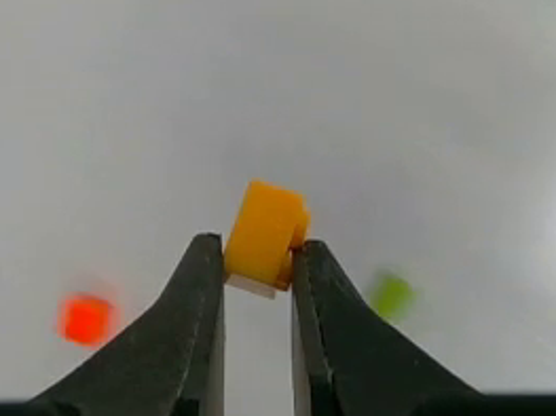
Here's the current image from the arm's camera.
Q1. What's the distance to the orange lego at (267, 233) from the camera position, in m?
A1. 0.137 m

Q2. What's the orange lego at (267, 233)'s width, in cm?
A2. 1.1 cm

